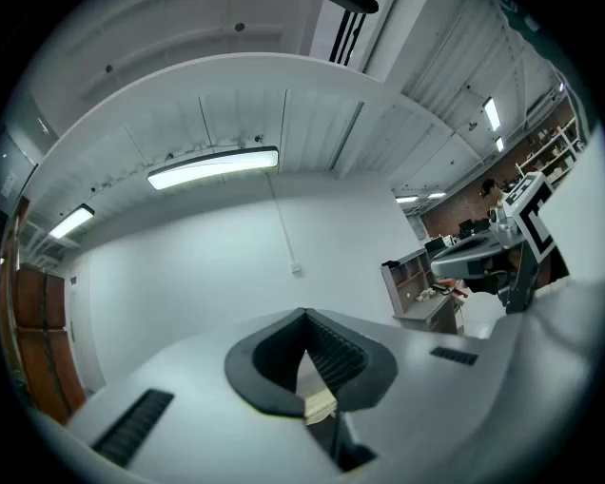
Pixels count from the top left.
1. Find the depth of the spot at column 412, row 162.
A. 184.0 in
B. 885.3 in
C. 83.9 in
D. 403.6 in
C
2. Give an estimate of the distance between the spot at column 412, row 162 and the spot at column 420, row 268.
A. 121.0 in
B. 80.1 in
B
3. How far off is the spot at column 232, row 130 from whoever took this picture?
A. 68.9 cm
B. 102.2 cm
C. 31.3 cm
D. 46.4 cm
B
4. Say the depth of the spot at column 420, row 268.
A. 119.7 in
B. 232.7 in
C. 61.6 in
C
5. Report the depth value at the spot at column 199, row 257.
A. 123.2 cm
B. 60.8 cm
A
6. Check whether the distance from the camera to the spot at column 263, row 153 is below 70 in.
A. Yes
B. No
A
